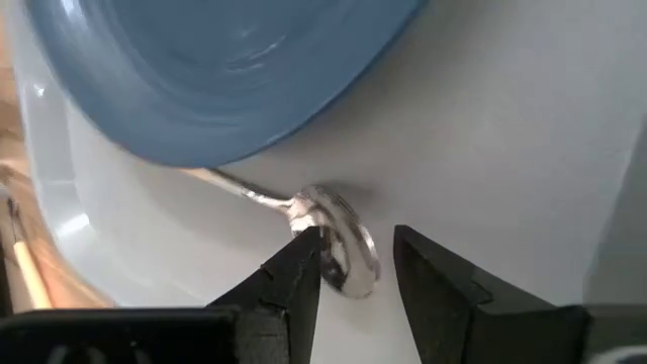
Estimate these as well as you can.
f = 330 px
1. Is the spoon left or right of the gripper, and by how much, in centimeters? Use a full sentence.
To line the gripper up with the spoon, it needs to move 1.6 centimetres left.
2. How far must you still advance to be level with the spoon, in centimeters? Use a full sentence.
In the gripper's forward direction, the gap from the tips to the spoon measures 2.3 centimetres.
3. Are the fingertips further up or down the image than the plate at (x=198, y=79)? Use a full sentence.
In the image, the fingertips appear further down.
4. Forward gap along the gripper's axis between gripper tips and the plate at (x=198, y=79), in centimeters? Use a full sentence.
To be level with the plate at (x=198, y=79), the gripper must still advance 6.2 centimetres.
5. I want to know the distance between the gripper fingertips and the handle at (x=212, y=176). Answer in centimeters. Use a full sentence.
The handle at (x=212, y=176) sits 9.3 centimetres from the gripper's fingertips.
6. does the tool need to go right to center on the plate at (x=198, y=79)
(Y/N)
N.
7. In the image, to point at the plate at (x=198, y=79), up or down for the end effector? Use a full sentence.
In the wrist camera image, pointing straight at the plate at (x=198, y=79) requires the gripper to move up.
